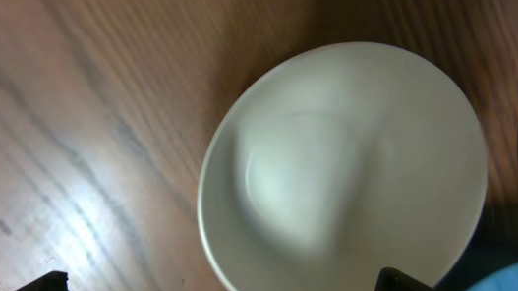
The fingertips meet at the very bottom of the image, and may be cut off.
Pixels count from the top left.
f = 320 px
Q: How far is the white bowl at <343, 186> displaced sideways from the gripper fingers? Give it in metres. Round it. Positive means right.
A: 0.10
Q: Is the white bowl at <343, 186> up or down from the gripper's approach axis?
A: down
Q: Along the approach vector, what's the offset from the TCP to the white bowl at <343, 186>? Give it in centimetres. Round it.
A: 14
